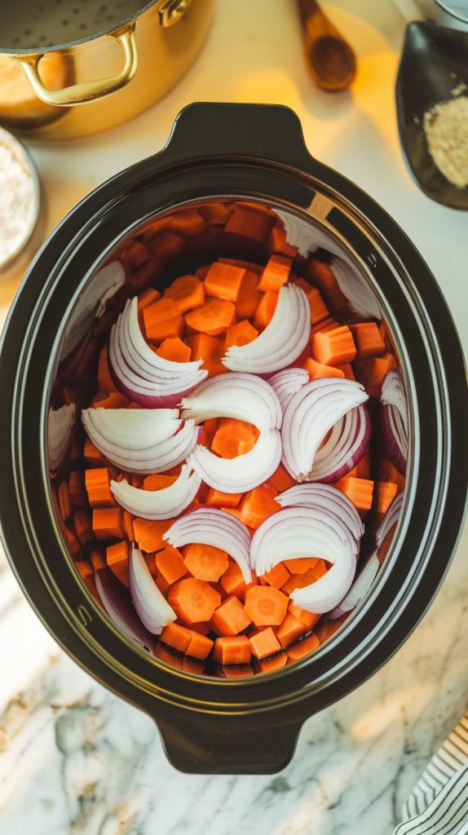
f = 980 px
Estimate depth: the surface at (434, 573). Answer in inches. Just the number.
24.5
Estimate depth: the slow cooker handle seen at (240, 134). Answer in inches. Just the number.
24.5
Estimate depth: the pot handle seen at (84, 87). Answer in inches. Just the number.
26.9
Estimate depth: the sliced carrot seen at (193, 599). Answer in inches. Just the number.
27.0
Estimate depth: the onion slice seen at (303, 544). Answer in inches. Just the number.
26.9
